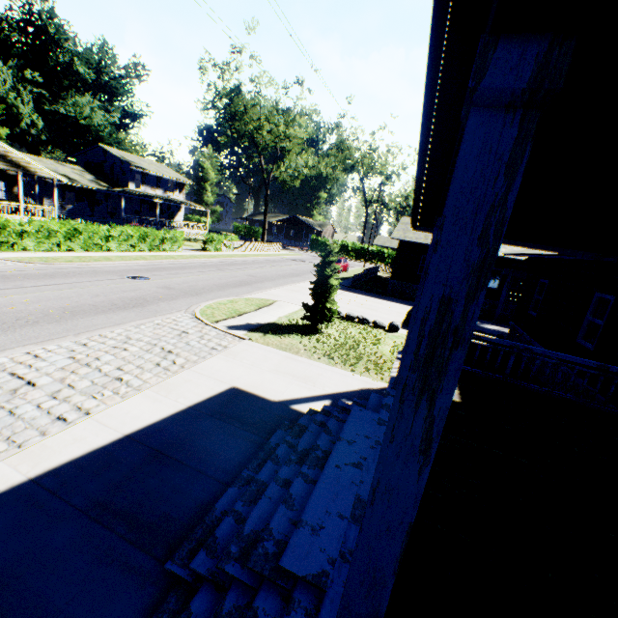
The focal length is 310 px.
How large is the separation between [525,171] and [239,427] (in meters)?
5.83

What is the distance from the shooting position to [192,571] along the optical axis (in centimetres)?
322

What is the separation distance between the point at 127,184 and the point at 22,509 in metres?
46.4

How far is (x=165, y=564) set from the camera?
10.6 feet

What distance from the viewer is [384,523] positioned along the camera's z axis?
128 centimetres

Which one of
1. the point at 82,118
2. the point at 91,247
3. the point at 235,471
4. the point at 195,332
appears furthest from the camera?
the point at 82,118

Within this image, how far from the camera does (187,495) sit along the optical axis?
14.4 feet

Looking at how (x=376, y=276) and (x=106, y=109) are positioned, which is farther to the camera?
(x=106, y=109)

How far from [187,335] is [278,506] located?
7.21 metres

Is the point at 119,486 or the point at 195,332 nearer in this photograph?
the point at 119,486

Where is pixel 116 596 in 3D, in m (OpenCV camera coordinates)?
(-1.96, 2.93, 3.15)

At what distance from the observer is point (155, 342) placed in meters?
8.92

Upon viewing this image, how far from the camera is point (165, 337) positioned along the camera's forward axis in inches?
369

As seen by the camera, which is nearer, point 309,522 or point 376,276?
point 309,522

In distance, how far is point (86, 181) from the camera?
36219mm

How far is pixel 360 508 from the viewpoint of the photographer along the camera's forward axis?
11.1 feet

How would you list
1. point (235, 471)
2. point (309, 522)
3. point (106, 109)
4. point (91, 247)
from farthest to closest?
point (106, 109) → point (91, 247) → point (235, 471) → point (309, 522)

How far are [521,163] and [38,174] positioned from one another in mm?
35025

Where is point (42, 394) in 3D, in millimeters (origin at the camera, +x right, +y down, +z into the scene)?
(-5093, 1630, 5895)

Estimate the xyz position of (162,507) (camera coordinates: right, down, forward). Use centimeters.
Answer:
(-197, 267, 416)

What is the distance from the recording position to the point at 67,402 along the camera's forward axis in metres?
5.84

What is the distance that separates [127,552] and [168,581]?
2.02ft

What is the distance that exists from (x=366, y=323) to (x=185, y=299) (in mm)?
8438
